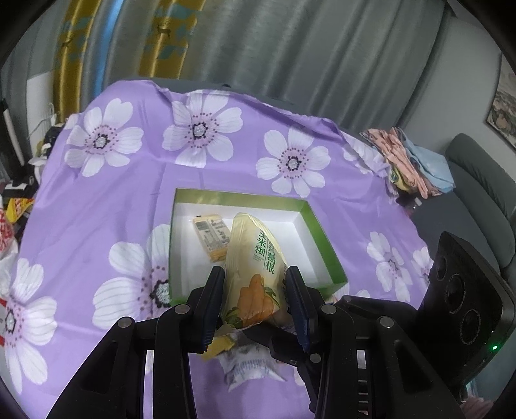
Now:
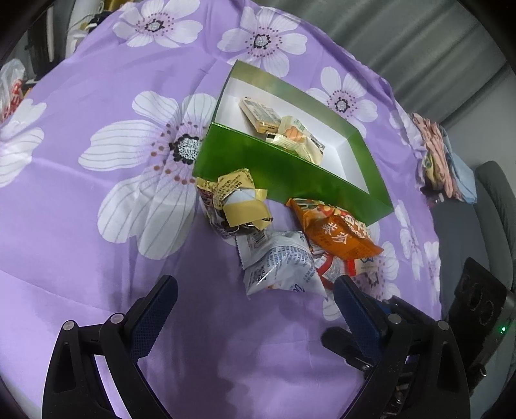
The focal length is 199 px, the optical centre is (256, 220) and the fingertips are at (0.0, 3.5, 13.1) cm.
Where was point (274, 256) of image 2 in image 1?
[238, 369]
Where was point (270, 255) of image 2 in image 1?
[236, 368]
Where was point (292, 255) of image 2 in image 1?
[249, 366]
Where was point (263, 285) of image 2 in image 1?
[237, 384]
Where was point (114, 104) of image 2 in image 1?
[95, 264]
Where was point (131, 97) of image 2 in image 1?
[106, 254]
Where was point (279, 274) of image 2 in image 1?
[245, 377]
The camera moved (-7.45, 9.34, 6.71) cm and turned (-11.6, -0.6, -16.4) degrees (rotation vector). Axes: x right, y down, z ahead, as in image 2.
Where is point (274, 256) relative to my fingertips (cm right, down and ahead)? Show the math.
In image 1: (238, 369)
Lens distortion: too large to triangulate
Depth ≈ 14.8 cm
Right of the camera = (x − centre x) × depth ÷ focal length = (274 − 256) × 14.8 ÷ 199 = 1.3 cm
Down from the camera = (y − centre y) × depth ÷ focal length = (256 − 220) × 14.8 ÷ 199 = 2.7 cm
Offset = (right, down, depth) − fingertips = (1.3, 2.7, 14.8) − (0.0, 3.5, 13.1) = (1.3, -0.8, 1.7) cm
Between the fingers? no
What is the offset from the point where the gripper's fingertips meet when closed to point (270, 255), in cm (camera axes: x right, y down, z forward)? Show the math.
In image 1: (236, 368)
Lens distortion: too large to triangulate
Depth ≈ 14.9 cm
Right of the camera = (x − centre x) × depth ÷ focal length = (270 − 256) × 14.9 ÷ 199 = 1.0 cm
Down from the camera = (y − centre y) × depth ÷ focal length = (255 − 220) × 14.9 ÷ 199 = 2.6 cm
Offset = (right, down, depth) − fingertips = (1.0, 2.6, 14.9) − (0.0, 3.5, 13.1) = (1.0, -0.9, 1.8) cm
Between the fingers? no
